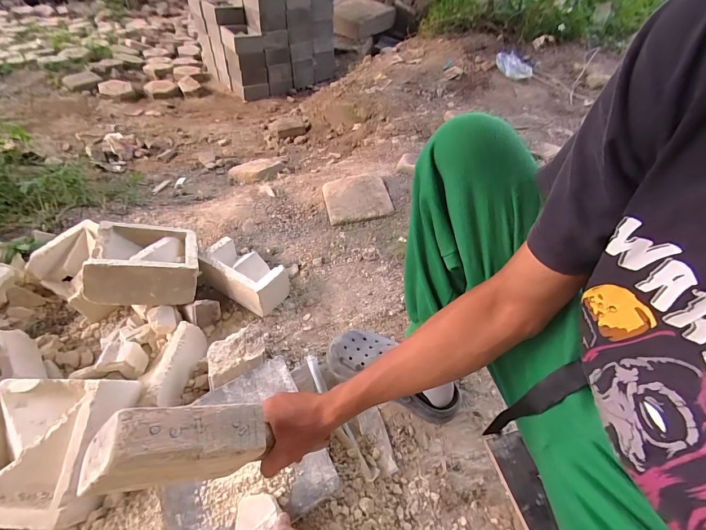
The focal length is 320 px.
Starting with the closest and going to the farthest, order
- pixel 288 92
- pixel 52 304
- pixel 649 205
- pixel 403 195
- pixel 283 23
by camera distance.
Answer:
1. pixel 649 205
2. pixel 52 304
3. pixel 403 195
4. pixel 283 23
5. pixel 288 92

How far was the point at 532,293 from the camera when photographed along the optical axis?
0.32 m

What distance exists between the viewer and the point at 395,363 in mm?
382

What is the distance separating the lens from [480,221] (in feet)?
1.27

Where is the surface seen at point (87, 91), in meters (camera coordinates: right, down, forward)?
(-1.545, -1.008, 1.874)

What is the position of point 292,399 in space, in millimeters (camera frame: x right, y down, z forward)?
(-76, 169, 405)

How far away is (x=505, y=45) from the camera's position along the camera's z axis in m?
1.89

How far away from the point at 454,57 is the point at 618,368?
2.04 m

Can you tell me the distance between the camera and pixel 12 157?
128.5 cm

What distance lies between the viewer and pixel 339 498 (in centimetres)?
51.1

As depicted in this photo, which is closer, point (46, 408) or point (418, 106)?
point (46, 408)

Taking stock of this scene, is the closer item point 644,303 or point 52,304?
point 644,303

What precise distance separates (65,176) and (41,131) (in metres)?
0.96

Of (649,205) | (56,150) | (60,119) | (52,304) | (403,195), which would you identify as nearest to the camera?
(649,205)

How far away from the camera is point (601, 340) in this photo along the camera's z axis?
0.29m

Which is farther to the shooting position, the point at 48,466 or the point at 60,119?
the point at 60,119

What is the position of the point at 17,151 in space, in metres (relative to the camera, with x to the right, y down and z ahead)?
(-1.354, -0.457, 1.301)

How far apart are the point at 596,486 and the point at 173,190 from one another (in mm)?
1572

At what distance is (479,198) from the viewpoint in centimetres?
37.8

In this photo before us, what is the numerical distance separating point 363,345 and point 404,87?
1.50 meters

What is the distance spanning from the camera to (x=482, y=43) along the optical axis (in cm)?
189.0

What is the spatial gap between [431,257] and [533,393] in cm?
19.6

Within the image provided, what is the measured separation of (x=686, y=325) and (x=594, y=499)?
0.18 meters
